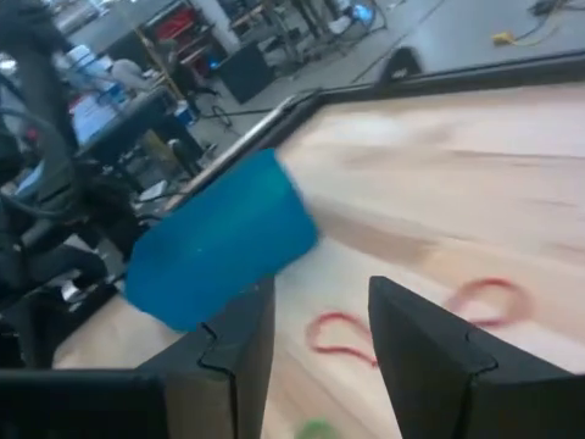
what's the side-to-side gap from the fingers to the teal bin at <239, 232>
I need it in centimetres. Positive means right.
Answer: -5.1
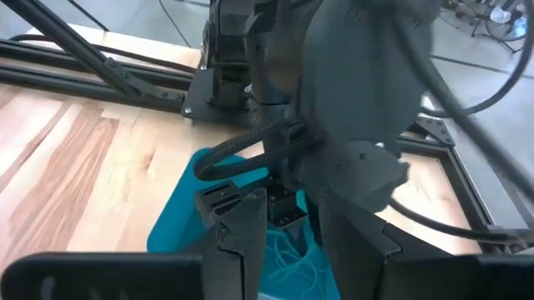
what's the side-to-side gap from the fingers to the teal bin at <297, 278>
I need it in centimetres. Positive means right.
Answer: 2.0
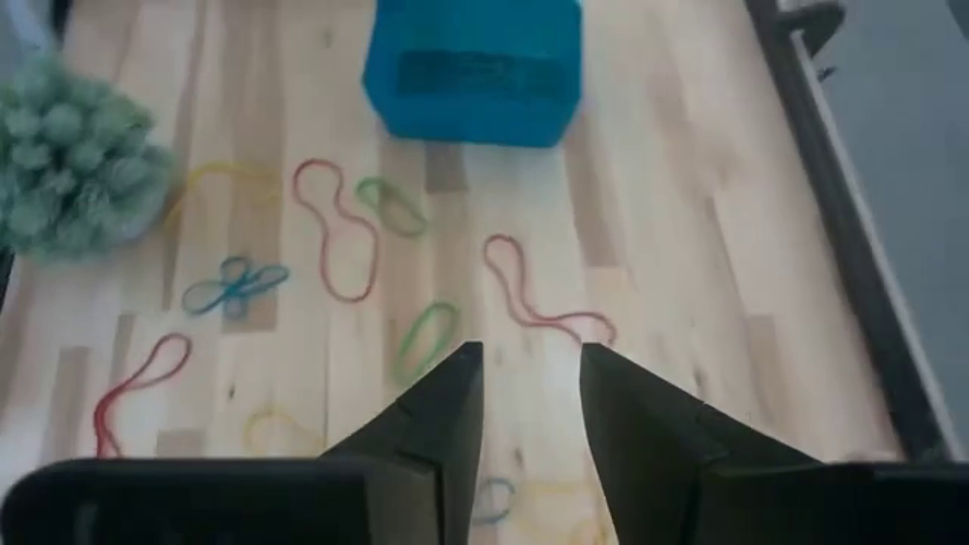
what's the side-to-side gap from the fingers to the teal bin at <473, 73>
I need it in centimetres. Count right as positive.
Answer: -2.6
